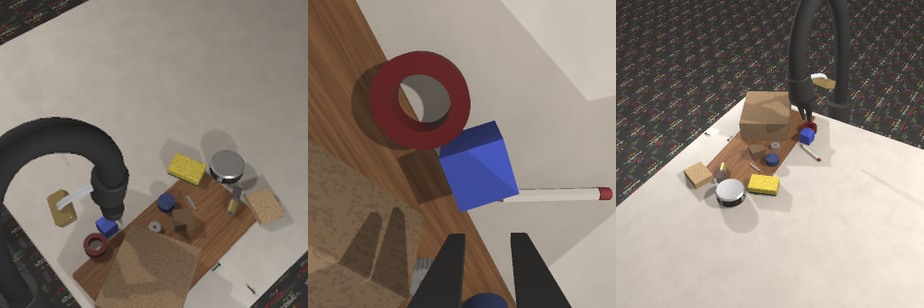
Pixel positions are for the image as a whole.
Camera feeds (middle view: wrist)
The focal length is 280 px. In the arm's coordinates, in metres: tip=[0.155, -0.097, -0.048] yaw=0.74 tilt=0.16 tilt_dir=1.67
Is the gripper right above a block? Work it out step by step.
Block: at (478, 167)
Where the gripper would land: (478, 180)
Gap right in the image ≈ 0.000 m
Gap up in the image ≈ 0.008 m
Image right, in the arm's axes = (cos(yaw), sin(yaw)) = (cos(0.74), sin(0.74)) = (0.738, 0.674)
Image up, in the arm's axes = (-sin(yaw), cos(yaw)) = (-0.674, 0.738)
Move = gap right · image right + gap up · image up = 0.000 · (0.738, 0.674) + 0.008 · (-0.674, 0.738) = (-0.005, 0.006) m
Target = tip + move = (0.155, -0.097) + (-0.005, 0.006) = (0.150, -0.091) m
Length of the move = √((-0.005)² + 0.006²) = 0.008 m
Lined up (within 0.02 m)? 0.008 < 0.02, so yes
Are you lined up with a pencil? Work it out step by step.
Pencil: at (561, 195)
Where the gripper would land: (478, 180)
Gap right in the image ≈ 0.062 m
Gap up in the image ≈ -0.032 m
Image right, in the arm's axes = (cos(yaw), sin(yaw)) = (cos(0.74), sin(0.74)) = (0.738, 0.674)
Image up, in the arm's axes = (-sin(yaw), cos(yaw)) = (-0.674, 0.738)
Move = gap right · image right + gap up · image up = 0.062 · (0.738, 0.674) + (-0.032) · (-0.674, 0.738) = (0.067, 0.018) m
Target = tip + move = (0.155, -0.097) + (0.067, 0.018) = (0.222, -0.079) m
Length of the move = √(0.067² + 0.018²) = 0.069 m
Lined up (within 0.02 m)? 0.069 ≥ 0.02, so no
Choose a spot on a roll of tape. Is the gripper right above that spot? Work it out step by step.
Roll of tape: at (403, 122)
Where the gripper would land: (478, 180)
Gap right in the image ≈ -0.042 m
Gap up in the image ≈ 0.030 m
Image right, in the arm's axes = (cos(yaw), sin(yaw)) = (cos(0.74), sin(0.74)) = (0.738, 0.674)
Image up, in the arm's axes = (-sin(yaw), cos(yaw)) = (-0.674, 0.738)
Move = gap right · image right + gap up · image up = -0.042 · (0.738, 0.674) + 0.030 · (-0.674, 0.738) = (-0.051, -0.006) m
Target = tip + move = (0.155, -0.097) + (-0.051, -0.006) = (0.104, -0.103) m
Length of the move = √((-0.051)² + (-0.006)²) = 0.051 m
Lined up (within 0.02 m)? 0.051 ≥ 0.02, so no
